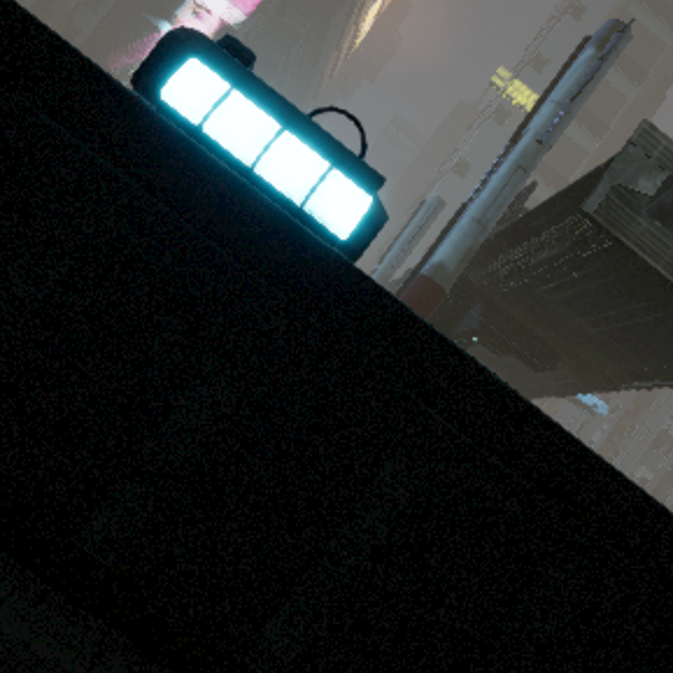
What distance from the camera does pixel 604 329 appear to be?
17478mm

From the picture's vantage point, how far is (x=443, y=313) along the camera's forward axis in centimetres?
1940

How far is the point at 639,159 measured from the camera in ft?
44.5

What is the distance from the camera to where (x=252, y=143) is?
139 inches

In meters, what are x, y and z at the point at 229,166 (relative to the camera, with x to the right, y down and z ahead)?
(-0.51, -0.77, 3.57)

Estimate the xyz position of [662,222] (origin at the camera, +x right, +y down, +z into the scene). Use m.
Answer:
(5.43, -1.82, 13.40)

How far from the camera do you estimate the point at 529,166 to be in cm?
1938

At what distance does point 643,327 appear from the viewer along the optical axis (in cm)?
1626

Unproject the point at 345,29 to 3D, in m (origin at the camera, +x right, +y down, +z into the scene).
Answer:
(0.51, -27.37, 72.51)

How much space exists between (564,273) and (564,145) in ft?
186

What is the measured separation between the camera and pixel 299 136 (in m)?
3.64

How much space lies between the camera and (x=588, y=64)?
19929 millimetres

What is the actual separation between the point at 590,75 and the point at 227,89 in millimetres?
18078

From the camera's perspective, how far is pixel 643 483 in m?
64.0
